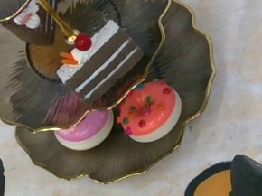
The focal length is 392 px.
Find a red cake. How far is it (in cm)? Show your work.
Location: (150, 109)
Endpoints: (125, 133), (174, 90)
Size in pixels = sqrt((174 - 125)^2 + (133 - 90)^2) = 65 px
Physical size: about 6.7 cm
Depth = focal length * physical size / size in pixels = 392 * 6.7 / 65 = 40.4 cm
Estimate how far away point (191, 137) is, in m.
0.427
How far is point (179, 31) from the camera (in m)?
0.452
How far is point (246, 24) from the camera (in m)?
0.462
